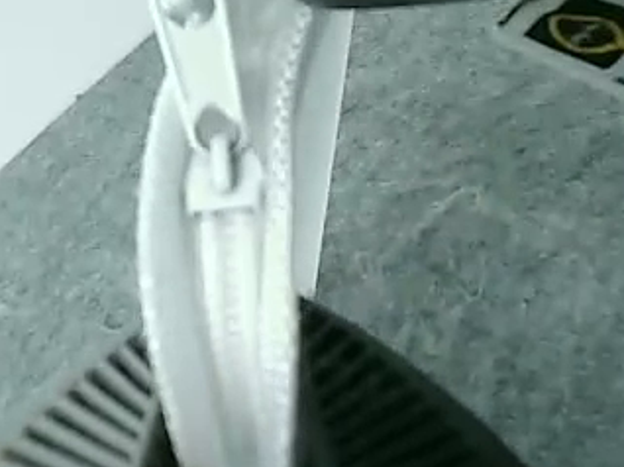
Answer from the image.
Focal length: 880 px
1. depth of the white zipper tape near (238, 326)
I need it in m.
0.116 metres.
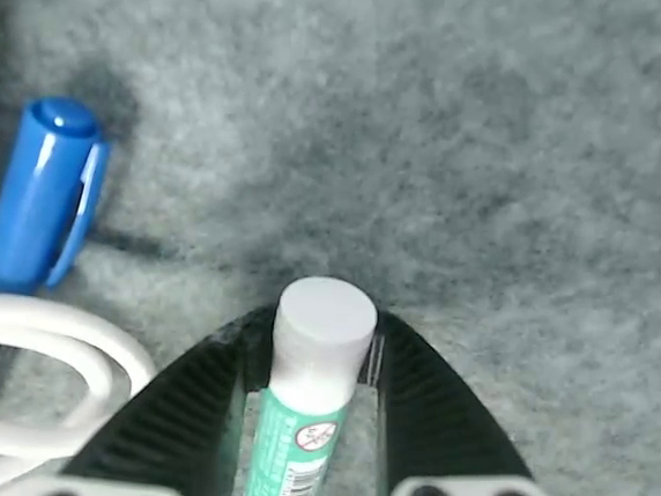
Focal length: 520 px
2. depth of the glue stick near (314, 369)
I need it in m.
0.110 metres.
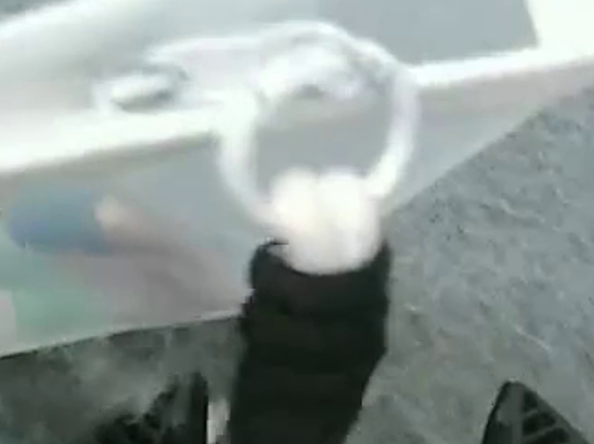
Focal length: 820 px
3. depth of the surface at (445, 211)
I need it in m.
0.376 metres.
